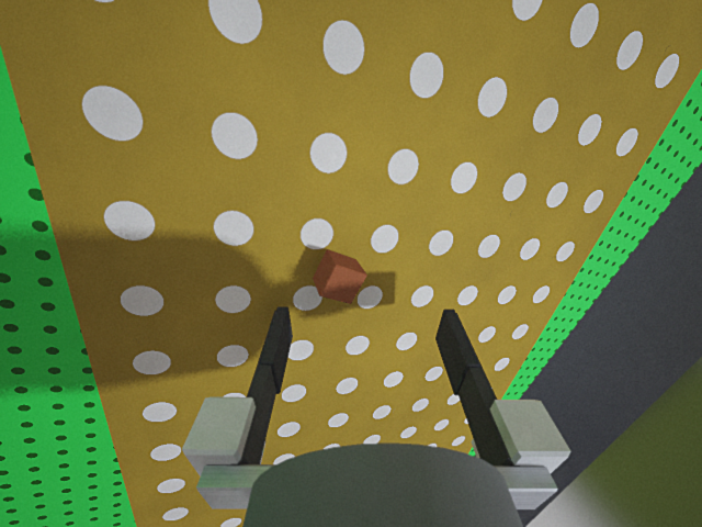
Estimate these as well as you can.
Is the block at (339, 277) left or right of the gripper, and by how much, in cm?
Left: 1.2 cm
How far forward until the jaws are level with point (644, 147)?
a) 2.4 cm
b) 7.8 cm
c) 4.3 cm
b
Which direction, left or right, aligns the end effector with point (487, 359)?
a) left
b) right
b
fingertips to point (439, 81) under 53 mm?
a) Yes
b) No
b
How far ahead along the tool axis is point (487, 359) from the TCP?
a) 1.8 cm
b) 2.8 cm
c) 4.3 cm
c
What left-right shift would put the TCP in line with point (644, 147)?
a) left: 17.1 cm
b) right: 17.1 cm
b
